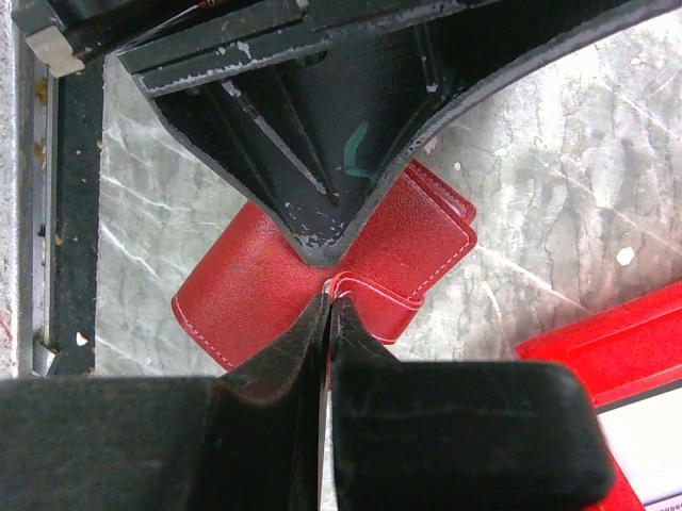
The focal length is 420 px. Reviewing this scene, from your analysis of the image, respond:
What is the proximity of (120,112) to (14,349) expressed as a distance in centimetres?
12.4

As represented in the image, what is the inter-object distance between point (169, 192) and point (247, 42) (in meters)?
0.119

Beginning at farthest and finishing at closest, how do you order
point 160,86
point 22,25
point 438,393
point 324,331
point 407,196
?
point 407,196 > point 324,331 > point 160,86 > point 22,25 > point 438,393

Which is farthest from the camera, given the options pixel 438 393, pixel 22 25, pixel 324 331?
pixel 324 331

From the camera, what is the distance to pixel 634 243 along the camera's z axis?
0.171 meters

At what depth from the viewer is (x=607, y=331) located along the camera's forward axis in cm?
14.5

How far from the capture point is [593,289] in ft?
0.576

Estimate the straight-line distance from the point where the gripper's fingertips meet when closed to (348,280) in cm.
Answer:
0.9

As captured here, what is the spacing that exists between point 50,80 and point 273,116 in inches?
6.03

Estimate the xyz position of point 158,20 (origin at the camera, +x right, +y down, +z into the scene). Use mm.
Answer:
(-35, -43, 76)

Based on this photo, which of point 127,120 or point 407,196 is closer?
point 407,196

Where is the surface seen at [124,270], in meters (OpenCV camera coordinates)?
(-0.099, 0.008, 0.183)

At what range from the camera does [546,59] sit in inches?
2.44

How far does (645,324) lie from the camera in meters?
0.143

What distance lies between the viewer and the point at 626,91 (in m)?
0.159

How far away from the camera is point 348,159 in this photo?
106 millimetres

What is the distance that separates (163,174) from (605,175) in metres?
0.180

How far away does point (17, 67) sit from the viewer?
0.552 ft

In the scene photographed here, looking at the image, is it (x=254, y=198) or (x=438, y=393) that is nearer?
(x=438, y=393)

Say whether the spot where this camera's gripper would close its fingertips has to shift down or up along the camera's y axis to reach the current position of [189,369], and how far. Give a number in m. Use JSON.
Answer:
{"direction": "down", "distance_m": 0.037}

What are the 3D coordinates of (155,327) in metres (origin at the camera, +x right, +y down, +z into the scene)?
(-0.088, 0.034, 0.188)

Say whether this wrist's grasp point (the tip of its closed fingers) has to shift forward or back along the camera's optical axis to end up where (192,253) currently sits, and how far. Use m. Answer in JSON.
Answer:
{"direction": "forward", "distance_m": 0.031}

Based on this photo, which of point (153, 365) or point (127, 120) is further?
point (153, 365)

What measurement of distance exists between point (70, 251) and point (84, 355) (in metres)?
0.054

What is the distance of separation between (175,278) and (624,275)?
192 millimetres

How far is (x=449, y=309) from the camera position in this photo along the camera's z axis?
0.180m

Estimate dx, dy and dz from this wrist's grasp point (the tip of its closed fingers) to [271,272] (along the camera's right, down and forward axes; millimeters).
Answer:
(-26, -10, 7)
